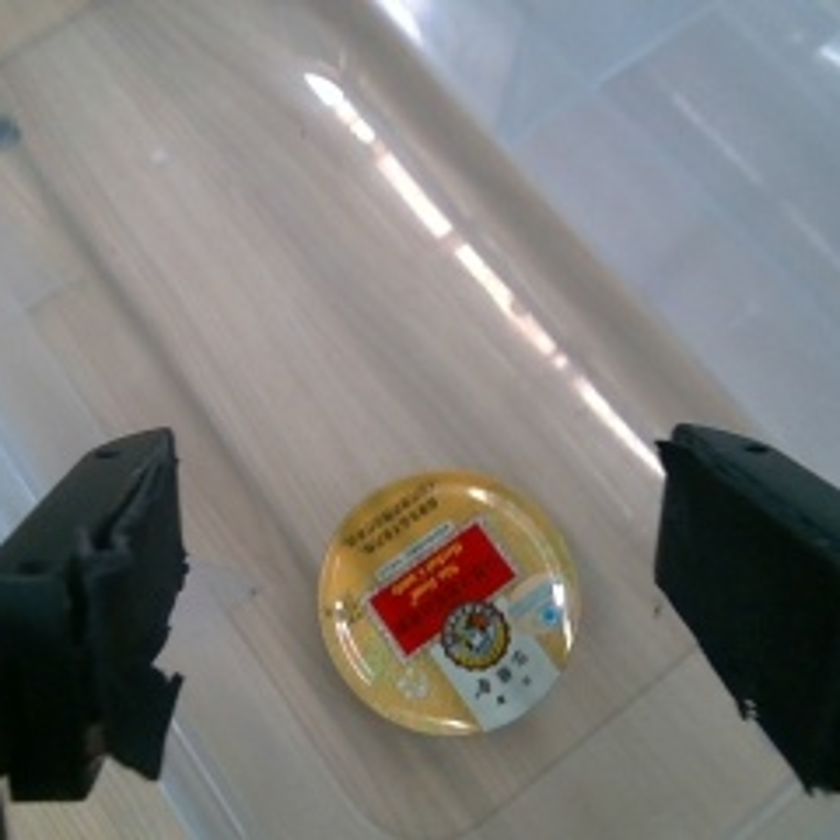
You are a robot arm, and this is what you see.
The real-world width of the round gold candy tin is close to 6.7 centimeters.
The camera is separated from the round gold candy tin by 20.2 centimeters.
